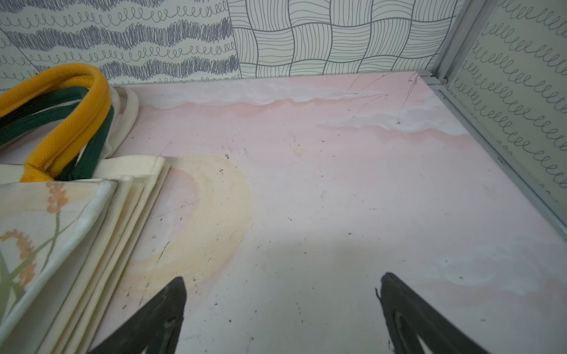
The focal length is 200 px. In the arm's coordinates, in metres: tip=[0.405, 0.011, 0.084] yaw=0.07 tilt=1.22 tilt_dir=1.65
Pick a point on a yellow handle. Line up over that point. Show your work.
Yellow handle: pixel (60, 146)
Where the gripper would land: (285, 316)
Error right in the picture ≈ -0.224 m
Error up in the picture ≈ 0.124 m
Picture right, in the arm's axes = (cos(yaw), sin(yaw)) = (cos(0.07), sin(0.07)) = (0.998, 0.070)
Picture up, in the arm's axes = (-sin(yaw), cos(yaw)) = (-0.070, 0.998)
Move = error right · picture right + error up · picture up = -0.224 · (0.998, 0.070) + 0.124 · (-0.070, 0.998) = (-0.232, 0.108) m
Target = tip + move = (0.405, 0.011) + (-0.232, 0.108) = (0.173, 0.119) m
Distance to move = √((-0.232)² + 0.108²) = 0.256 m
Already lined up (within 0.02 m)? 0.256 ≥ 0.02, so no
